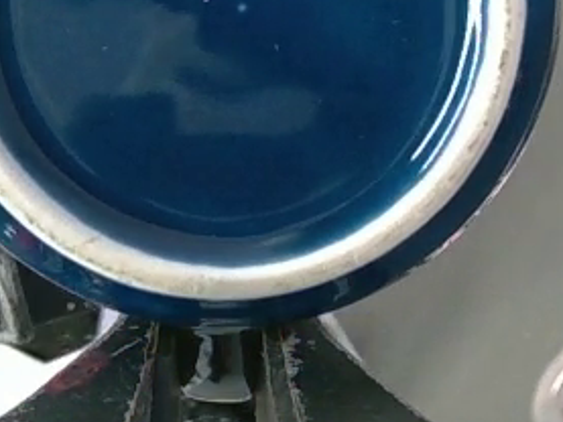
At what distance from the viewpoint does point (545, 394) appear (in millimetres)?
446

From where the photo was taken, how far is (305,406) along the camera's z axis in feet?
0.275

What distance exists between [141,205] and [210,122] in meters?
0.014

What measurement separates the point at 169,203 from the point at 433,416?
45.4cm

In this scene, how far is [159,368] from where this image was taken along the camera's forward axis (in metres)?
0.097

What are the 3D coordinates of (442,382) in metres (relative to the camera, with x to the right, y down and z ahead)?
(0.104, 0.111, 0.527)

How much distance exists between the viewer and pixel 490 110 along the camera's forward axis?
0.097 meters

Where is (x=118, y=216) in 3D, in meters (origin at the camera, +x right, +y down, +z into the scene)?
(-0.021, 0.001, 0.101)

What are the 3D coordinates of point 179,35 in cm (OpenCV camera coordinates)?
(-1.3, -2.2, 9.7)

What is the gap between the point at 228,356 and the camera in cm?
9.9

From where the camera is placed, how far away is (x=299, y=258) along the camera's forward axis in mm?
98

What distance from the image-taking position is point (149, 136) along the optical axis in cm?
10.0

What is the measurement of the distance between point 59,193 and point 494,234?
467mm

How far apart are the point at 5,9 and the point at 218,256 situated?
40mm

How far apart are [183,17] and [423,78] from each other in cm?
3.1

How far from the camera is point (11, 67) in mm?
97

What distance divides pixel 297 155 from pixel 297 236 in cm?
1.0

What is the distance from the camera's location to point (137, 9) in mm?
96
